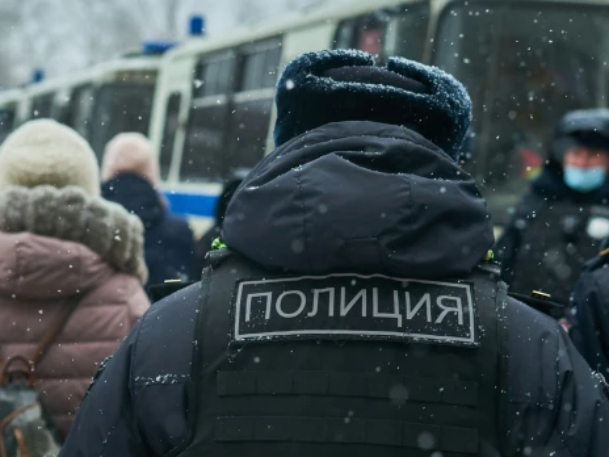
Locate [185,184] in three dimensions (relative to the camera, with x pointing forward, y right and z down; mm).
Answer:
(11860, -1197, -443)

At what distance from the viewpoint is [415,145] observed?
2027 millimetres

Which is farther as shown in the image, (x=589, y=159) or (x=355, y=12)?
(x=355, y=12)

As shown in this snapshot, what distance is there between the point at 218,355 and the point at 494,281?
19.6 inches

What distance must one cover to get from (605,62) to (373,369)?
5.90 metres

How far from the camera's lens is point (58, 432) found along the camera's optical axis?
3520mm

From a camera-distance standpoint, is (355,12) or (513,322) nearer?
(513,322)

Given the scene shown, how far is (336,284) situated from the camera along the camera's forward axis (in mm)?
2014

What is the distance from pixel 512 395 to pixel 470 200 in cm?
33

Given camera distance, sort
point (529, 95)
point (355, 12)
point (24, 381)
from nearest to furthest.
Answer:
point (24, 381) → point (529, 95) → point (355, 12)

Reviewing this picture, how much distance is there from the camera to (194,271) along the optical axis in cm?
617

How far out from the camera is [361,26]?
27.5 feet

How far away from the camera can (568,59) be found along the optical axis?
7.39 metres

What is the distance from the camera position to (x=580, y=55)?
24.4 feet

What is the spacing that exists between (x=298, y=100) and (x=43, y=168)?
6.36 ft

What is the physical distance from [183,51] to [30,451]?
9.53 m

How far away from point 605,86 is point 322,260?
231 inches

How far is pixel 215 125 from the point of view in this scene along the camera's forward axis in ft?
36.2

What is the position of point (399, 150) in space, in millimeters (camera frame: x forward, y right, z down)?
(2008, 161, -132)

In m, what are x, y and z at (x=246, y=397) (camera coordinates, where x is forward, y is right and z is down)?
(1.97, -0.10, 0.28)

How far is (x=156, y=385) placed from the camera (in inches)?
78.8

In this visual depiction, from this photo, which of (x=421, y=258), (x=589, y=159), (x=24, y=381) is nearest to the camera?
(x=421, y=258)

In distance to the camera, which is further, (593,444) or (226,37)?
(226,37)
